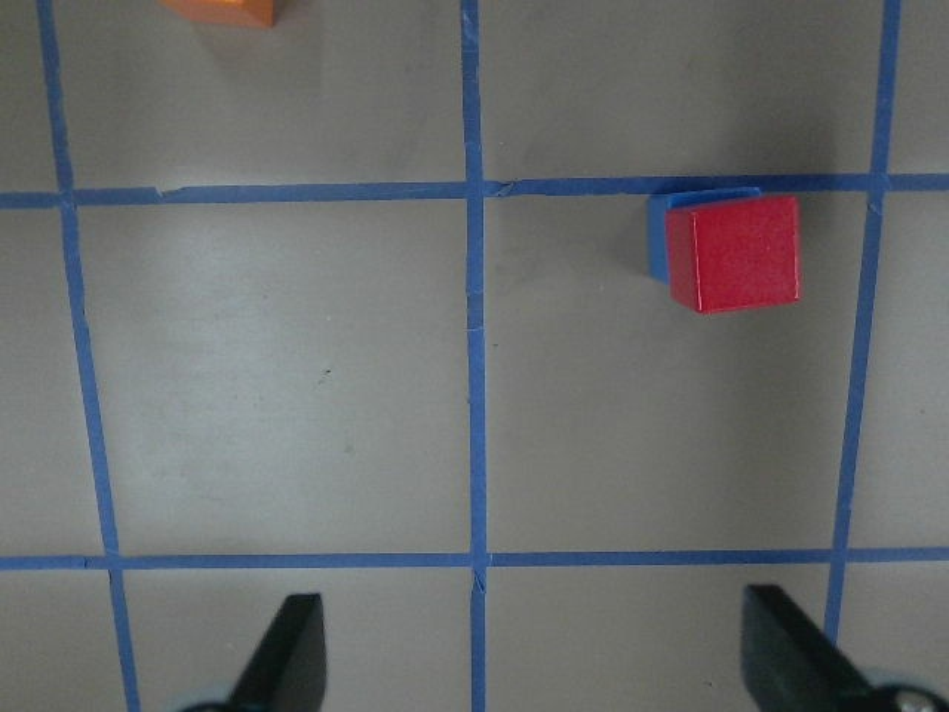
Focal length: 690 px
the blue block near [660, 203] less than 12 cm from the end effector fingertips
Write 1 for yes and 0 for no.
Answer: 0
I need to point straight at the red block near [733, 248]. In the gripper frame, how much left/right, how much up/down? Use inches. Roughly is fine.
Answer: 4 in right, 4 in up.
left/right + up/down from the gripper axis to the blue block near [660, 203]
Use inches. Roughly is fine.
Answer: 3 in right, 5 in up.
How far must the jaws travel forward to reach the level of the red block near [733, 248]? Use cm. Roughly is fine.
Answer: 17 cm.
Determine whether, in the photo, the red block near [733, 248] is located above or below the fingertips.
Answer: Above.
